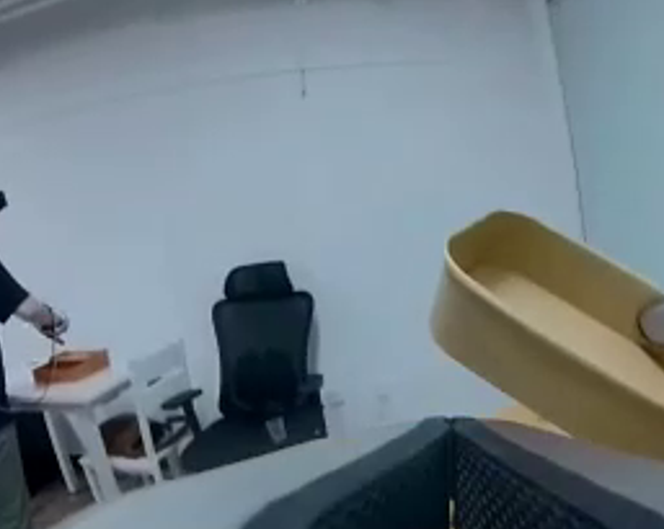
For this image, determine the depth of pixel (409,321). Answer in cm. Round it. 206 centimeters
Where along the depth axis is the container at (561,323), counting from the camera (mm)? 211 millimeters
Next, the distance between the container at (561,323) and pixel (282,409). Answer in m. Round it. 1.81 meters
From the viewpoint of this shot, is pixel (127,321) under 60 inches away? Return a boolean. false
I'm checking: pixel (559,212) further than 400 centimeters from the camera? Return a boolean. false
